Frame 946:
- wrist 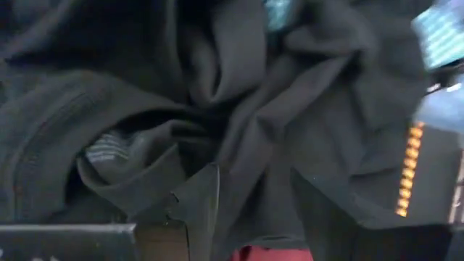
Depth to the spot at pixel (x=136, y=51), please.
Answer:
Close to 15.3 centimetres.
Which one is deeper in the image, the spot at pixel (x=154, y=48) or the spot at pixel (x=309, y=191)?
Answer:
The spot at pixel (x=154, y=48) is further.
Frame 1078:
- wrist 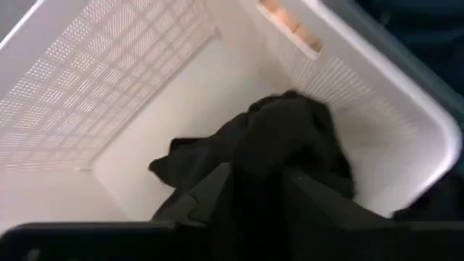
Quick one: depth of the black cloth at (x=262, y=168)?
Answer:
9.9 centimetres from the camera.
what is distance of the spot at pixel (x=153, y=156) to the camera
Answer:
Roughly 36.4 centimetres.
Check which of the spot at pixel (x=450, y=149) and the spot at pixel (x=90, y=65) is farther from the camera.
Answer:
The spot at pixel (x=90, y=65) is more distant.
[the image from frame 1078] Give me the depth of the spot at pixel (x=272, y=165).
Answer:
Its depth is about 10.0 centimetres.
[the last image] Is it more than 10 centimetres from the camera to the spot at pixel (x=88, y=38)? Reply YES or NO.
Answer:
YES
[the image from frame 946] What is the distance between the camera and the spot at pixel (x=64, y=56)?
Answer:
It's 14.0 centimetres away.
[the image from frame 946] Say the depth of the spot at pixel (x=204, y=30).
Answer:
It's 15.2 centimetres away.
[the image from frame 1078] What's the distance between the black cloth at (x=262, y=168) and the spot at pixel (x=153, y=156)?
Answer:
My estimate is 29.9 centimetres.
